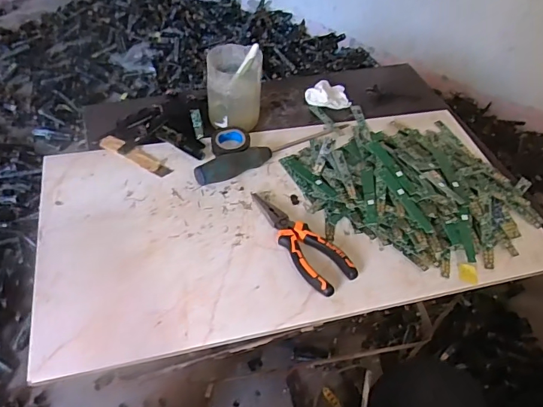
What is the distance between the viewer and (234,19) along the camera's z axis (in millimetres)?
1448

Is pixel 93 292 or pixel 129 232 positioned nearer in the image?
pixel 93 292

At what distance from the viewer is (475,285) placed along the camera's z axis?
50.9 centimetres

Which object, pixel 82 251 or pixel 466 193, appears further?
pixel 466 193

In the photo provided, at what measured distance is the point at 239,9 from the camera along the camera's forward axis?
1442mm

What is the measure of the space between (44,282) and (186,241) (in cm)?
14.7

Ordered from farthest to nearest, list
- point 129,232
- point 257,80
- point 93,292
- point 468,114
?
point 468,114 → point 257,80 → point 129,232 → point 93,292

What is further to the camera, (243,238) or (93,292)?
(243,238)

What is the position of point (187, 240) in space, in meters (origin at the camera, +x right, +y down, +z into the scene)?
(-0.094, 0.041, 0.510)

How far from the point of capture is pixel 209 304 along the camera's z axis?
462 millimetres

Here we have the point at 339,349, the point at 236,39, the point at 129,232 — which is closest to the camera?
the point at 129,232

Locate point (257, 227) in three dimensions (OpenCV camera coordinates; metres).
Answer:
(-0.017, 0.029, 0.532)

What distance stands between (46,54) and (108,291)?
1.153 m

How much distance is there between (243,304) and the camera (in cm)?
46.6

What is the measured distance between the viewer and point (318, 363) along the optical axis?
872mm

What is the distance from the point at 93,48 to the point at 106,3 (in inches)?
8.94

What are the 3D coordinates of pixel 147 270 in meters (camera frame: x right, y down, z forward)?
(-0.131, 0.071, 0.480)

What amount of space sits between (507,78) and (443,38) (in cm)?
19.6

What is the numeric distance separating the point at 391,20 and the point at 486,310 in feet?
2.712

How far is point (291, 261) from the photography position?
506mm

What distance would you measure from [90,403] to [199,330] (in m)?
0.487

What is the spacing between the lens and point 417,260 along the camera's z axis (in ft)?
1.693

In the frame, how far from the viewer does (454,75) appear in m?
1.247
